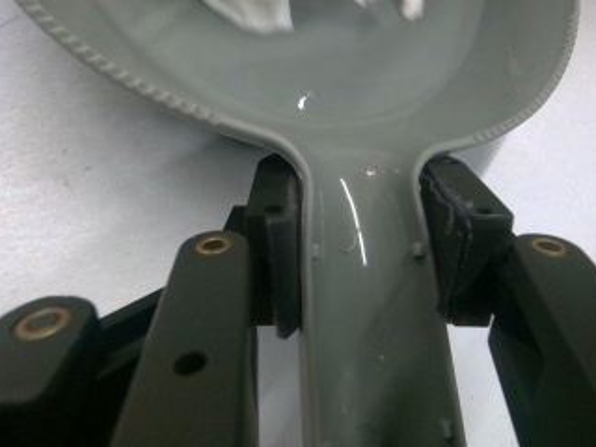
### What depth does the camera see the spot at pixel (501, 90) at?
12.3 centimeters

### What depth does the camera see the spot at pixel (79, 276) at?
10.8 centimeters

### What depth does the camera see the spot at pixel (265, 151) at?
11.8 centimeters

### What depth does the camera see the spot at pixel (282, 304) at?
8.4 centimeters

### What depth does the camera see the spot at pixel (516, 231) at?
14.0 centimeters

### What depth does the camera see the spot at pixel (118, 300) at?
10.9 centimeters

